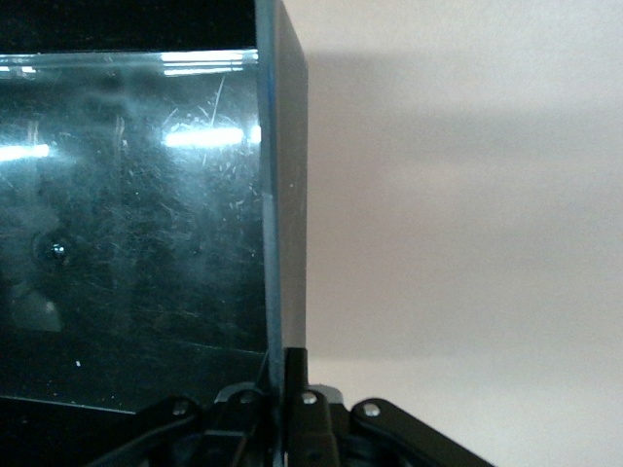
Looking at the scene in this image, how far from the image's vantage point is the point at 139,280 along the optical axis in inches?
9.81

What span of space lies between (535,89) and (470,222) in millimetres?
104

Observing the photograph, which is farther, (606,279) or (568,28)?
(606,279)

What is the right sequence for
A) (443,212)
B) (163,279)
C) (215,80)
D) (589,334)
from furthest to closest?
(589,334)
(443,212)
(163,279)
(215,80)

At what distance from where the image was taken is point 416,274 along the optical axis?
0.316m

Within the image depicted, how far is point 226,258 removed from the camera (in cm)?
24.0

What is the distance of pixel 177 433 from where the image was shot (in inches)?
4.05

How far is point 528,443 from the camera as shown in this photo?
0.393m

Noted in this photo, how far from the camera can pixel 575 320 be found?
33.6 cm

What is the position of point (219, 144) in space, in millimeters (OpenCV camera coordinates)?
(-55, -53, 219)

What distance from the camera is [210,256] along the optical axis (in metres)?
0.240

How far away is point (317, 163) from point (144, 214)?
12.4 cm

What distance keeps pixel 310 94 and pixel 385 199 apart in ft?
0.314

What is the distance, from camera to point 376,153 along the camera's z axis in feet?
0.908

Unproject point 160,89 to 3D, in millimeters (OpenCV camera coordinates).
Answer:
(-87, -83, 212)

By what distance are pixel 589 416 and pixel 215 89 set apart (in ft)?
1.512

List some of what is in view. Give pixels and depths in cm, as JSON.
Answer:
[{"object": "tray", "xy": [127, 243], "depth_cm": 24.3}]

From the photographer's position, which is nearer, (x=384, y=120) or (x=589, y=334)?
(x=384, y=120)
